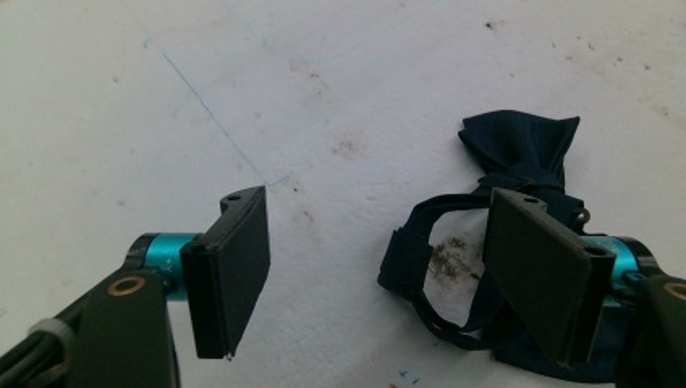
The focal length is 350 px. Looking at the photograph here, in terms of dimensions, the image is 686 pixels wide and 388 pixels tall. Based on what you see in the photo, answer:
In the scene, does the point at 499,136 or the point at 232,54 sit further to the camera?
the point at 232,54

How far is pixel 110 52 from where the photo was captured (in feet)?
0.74

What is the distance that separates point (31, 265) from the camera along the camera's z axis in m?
0.16

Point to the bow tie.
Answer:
(518, 152)

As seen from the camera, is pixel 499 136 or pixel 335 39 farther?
pixel 335 39

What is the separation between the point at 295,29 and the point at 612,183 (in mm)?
197

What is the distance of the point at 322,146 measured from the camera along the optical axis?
18.0cm

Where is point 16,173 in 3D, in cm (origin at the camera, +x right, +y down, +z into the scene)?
(-16.9, -1.1, 18.1)

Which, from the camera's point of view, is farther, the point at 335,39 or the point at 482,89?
the point at 335,39

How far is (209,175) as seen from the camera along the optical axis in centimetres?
17.5

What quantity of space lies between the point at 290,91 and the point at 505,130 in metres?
0.12

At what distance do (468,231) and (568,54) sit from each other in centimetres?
13.5

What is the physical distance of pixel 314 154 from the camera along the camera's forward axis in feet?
0.58

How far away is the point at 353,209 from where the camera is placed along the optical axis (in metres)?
0.16

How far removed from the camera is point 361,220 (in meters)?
0.16

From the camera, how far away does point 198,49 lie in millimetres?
221

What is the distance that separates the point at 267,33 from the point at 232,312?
20.0cm

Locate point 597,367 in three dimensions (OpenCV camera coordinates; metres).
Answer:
(0.075, 0.051, 0.102)
